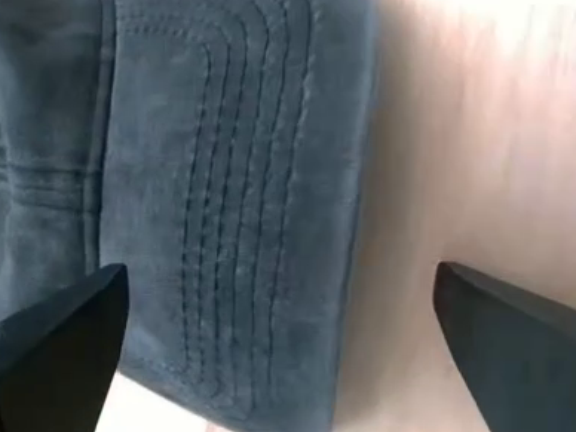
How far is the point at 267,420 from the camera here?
120 millimetres

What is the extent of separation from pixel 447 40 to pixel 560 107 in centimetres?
2.8

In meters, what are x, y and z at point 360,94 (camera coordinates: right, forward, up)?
(0.015, 0.102, 0.026)

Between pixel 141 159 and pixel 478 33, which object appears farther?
pixel 141 159

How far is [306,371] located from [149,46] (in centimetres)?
9.3

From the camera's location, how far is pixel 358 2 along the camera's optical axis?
0.102m

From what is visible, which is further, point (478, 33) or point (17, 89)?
point (17, 89)

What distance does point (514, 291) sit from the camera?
3.68 inches

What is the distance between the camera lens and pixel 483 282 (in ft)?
0.319

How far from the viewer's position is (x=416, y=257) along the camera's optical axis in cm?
11.9

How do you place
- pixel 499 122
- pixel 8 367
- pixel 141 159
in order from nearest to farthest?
pixel 8 367 → pixel 499 122 → pixel 141 159

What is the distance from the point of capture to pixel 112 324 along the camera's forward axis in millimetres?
92

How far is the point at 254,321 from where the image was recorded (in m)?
0.116

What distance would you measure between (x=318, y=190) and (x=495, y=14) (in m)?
0.052

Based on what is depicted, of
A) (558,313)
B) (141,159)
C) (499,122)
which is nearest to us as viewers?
(558,313)

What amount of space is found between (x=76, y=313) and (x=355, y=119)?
66 millimetres

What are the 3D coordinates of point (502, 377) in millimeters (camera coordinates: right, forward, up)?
(38, 89, -29)

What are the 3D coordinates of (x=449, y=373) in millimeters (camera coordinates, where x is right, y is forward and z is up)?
(37, 117, -37)

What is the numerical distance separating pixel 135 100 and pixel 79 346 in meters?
0.075

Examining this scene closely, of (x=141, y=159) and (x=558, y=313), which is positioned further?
(x=141, y=159)

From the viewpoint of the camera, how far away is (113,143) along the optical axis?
136 mm

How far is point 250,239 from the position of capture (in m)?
0.113

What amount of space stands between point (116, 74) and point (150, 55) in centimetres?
1.6
